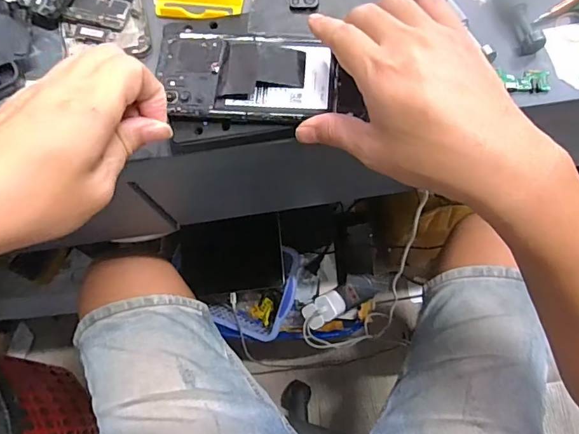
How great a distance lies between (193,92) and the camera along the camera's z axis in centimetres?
33.0

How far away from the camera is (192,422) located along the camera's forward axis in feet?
1.524

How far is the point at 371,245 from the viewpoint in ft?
2.631

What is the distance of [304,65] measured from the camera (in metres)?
0.329

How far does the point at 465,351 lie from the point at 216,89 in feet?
1.185

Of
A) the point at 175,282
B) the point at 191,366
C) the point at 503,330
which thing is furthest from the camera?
the point at 175,282

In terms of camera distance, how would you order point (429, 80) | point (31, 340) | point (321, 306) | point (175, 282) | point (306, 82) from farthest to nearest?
point (31, 340), point (321, 306), point (175, 282), point (306, 82), point (429, 80)

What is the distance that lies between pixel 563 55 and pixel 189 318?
0.463 meters

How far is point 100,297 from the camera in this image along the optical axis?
20.74 inches

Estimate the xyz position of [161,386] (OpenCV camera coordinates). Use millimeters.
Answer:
(-133, 178, 475)

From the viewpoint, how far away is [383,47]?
0.248m

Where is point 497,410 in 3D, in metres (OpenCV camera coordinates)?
(0.212, 0.197, 0.425)

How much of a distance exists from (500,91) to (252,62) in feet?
0.585

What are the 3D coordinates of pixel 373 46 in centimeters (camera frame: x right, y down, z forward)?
(4.9, -9.9, 25.3)

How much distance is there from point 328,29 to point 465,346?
35.4 cm

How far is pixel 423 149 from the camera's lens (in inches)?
9.35

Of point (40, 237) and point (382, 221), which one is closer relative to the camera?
point (40, 237)

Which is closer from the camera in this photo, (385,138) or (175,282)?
(385,138)

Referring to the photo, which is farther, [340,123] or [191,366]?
[191,366]

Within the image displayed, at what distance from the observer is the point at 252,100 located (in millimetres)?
324

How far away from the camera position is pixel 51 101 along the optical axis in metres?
0.246

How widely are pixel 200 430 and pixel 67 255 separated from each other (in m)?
0.673

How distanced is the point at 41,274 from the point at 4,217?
2.758 ft
